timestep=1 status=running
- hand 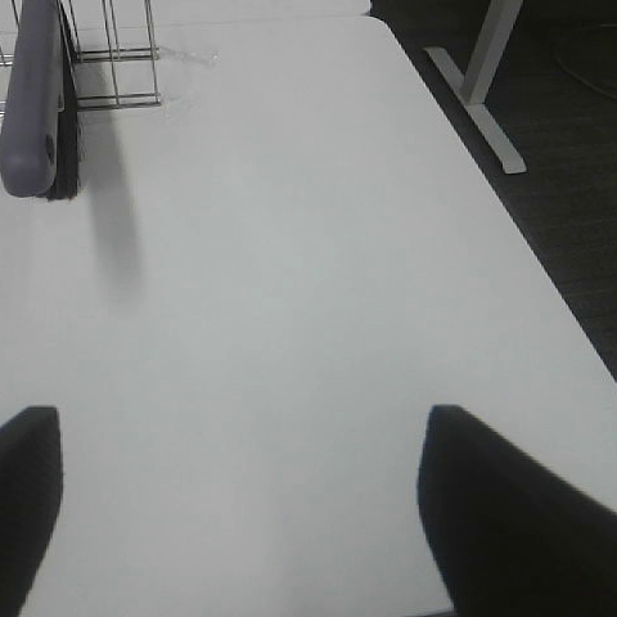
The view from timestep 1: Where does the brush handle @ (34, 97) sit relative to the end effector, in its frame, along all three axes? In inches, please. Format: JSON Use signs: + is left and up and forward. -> {"left_in": 4.4, "up_in": 1.6, "forward_in": 11.2}
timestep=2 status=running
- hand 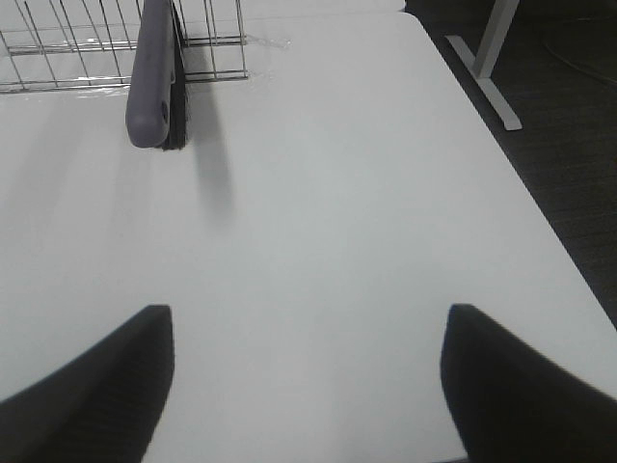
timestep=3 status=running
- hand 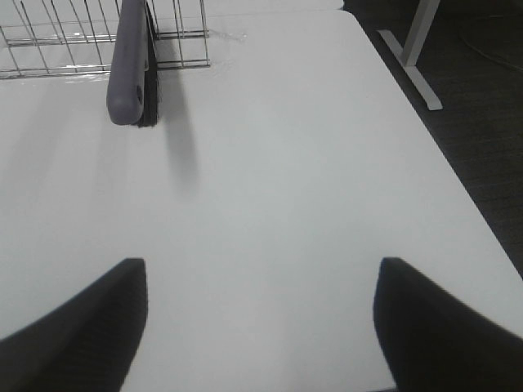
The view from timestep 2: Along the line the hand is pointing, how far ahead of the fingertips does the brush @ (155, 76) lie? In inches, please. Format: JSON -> {"answer_in": 11.0}
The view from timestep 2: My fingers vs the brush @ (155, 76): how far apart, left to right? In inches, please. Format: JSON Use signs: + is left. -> {"left_in": 4.3}
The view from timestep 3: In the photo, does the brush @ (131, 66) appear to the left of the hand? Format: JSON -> {"answer": true}
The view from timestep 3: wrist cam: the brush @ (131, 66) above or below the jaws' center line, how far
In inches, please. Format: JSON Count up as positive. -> {"up_in": 1.5}
